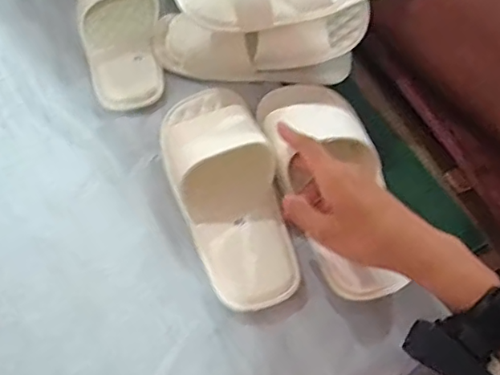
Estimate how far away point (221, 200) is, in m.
0.52
